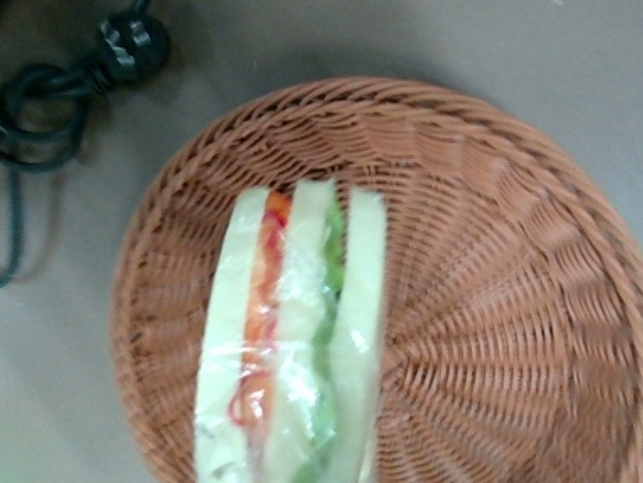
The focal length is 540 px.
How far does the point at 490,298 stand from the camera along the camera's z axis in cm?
28.0

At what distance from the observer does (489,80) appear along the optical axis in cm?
27.8

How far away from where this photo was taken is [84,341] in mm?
391

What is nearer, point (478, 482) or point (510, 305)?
point (510, 305)

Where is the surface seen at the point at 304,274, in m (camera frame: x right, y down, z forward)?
(-0.004, 0.008, 0.129)

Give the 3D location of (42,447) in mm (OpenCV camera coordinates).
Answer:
(-218, 162, 423)

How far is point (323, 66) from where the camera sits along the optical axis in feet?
1.000

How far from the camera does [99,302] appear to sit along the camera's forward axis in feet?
1.251

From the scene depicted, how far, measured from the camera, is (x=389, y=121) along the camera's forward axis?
9.96 inches

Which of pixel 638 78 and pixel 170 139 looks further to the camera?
pixel 170 139

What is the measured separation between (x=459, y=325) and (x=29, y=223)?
0.302 meters

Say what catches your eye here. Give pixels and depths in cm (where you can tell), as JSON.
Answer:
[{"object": "black cable", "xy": [56, 106]}, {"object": "basket", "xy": [514, 343], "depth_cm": 27.9}, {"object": "sandwich", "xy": [294, 357], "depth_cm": 12.0}]

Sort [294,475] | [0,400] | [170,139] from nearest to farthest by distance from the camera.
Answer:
1. [294,475]
2. [170,139]
3. [0,400]

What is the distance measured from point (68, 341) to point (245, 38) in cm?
24.7

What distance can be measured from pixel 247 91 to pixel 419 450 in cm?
23.2

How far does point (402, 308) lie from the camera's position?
297mm

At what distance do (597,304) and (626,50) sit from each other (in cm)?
12.2

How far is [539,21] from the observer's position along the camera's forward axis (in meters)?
0.266
